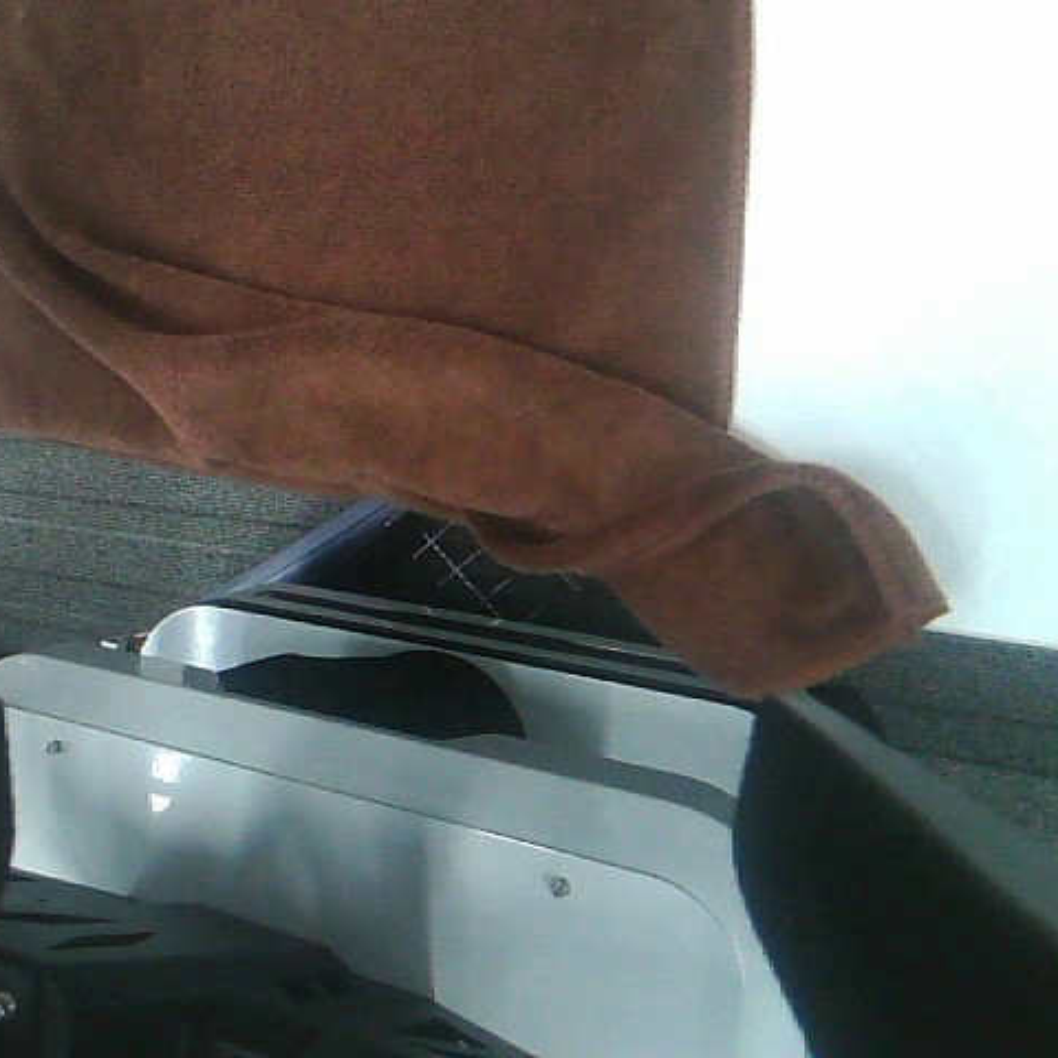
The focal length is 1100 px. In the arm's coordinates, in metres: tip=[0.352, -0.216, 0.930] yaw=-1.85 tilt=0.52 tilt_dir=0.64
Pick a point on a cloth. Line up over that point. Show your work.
Cloth: pixel (406, 252)
Going straight down, the gripper lands at: (649, 573)
Offset right in the image ≈ -0.069 m
Offset up in the image ≈ 0.087 m
Image right, in the arm's axes = (cos(yaw), sin(yaw)) = (cos(-1.85), sin(-1.85)) = (-0.276, -0.961)
Image up, in the arm's axes = (-sin(yaw), cos(yaw)) = (0.961, -0.276)
Move = offset right * image right + offset up * image up = -0.069 * (-0.276, -0.961) + 0.087 * (0.961, -0.276) = (0.103, 0.042) m
Target = tip + move = (0.352, -0.216) + (0.103, 0.042) = (0.455, -0.174) m
Length of the move = sqrt(0.103^2 + 0.042^2) = 0.111 m
Lined up to begin with (within 0.02 m)? 0.111 >= 0.02, so no
